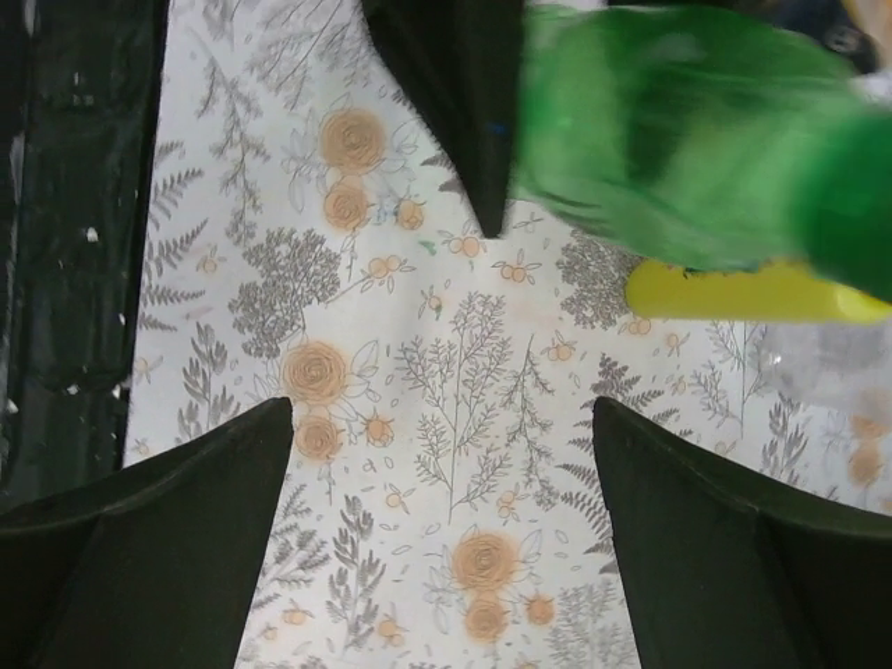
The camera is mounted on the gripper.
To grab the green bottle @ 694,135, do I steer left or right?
right

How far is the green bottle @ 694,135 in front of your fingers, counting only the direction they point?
2.1 centimeters

